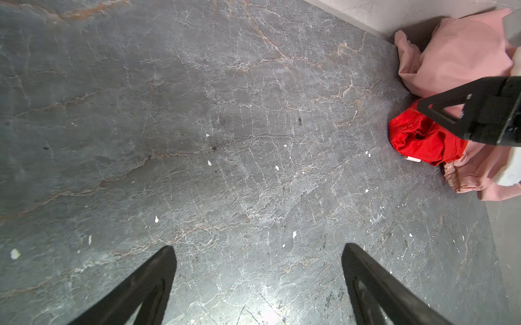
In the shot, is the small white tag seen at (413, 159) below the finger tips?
no
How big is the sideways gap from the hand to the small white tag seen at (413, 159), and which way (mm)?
279 mm right
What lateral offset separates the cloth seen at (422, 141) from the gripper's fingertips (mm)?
272 mm right
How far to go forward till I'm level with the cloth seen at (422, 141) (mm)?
214 mm
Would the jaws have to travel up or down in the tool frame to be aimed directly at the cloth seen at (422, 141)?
down
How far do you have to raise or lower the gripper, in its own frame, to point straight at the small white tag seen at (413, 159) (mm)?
66 mm down
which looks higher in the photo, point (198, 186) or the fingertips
point (198, 186)
